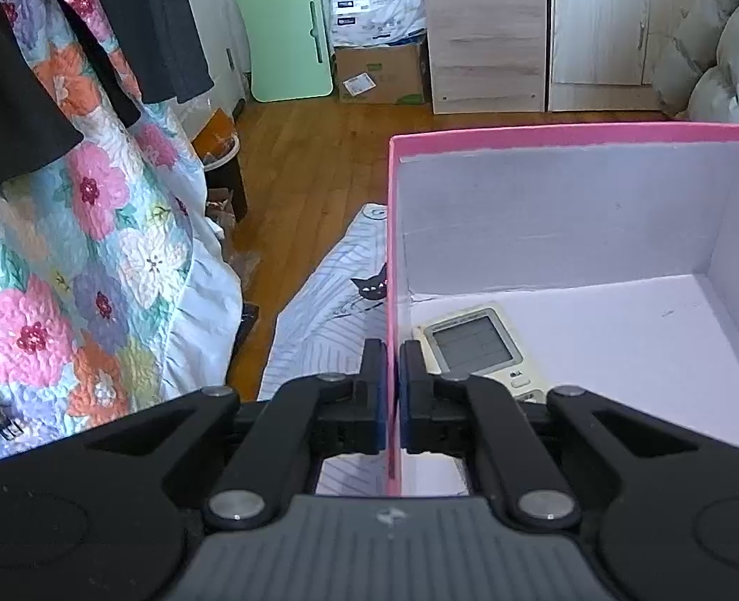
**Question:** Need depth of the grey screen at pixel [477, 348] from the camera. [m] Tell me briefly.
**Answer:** It's 0.267 meters away.

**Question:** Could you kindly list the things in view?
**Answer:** In view are a black gripper, an open box with pink edges, a small device with a screen, a floral quilt, dark clothing, a striped cloth with a black cat design, a cardboard box, cabinets and a wooden floor.

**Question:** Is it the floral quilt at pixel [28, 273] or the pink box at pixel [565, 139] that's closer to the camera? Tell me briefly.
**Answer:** The pink box, it seems.

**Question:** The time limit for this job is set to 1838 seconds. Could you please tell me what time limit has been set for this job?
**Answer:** The time limit for this job is 1838 seconds.

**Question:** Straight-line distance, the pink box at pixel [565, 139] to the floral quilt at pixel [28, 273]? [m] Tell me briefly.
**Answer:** Best guess: 0.646 meters.

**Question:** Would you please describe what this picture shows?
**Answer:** A black gripper is at the pink-trimmed edge of an open white box holding a small device with a grey screen, in a room with a wooden floor and a colourful floral quilt.

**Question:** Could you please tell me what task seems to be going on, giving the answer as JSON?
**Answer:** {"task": "gripping the edge of an open box"}

